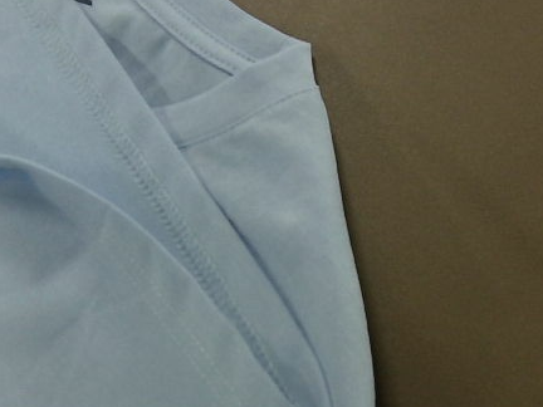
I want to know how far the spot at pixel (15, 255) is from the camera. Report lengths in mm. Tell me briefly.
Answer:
Roughly 215 millimeters.
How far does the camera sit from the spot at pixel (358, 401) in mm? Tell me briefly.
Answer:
Estimated at 173 millimeters.
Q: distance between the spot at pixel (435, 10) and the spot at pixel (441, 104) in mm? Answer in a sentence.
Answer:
I'd say 36 millimeters.
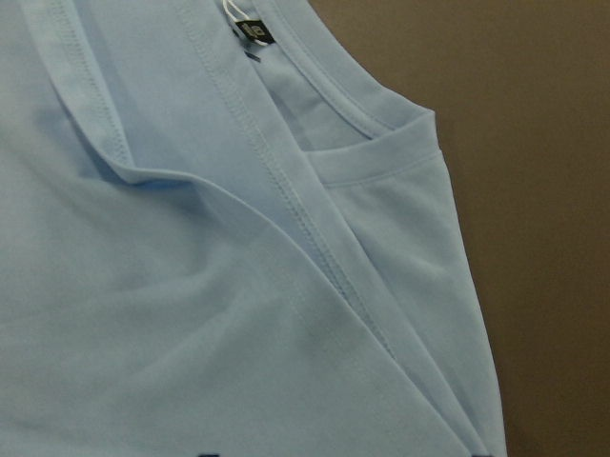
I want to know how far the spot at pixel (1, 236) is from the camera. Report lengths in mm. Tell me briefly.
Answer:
Roughly 200 millimeters.
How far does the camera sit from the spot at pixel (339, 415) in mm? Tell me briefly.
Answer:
Estimated at 180 millimeters.
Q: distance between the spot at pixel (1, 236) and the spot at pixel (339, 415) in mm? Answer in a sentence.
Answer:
I'd say 170 millimeters.
